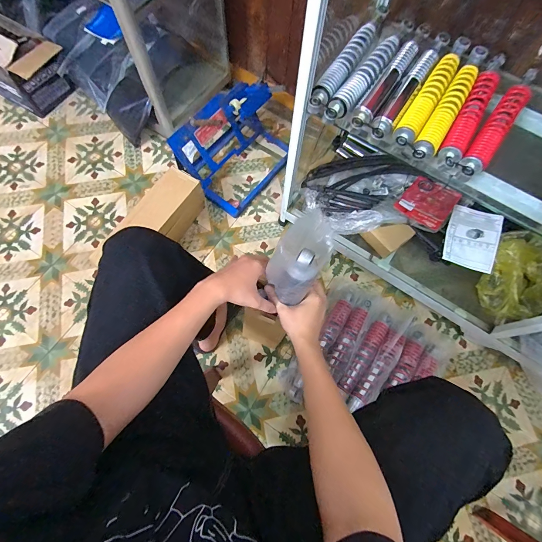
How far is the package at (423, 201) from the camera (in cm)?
91.5
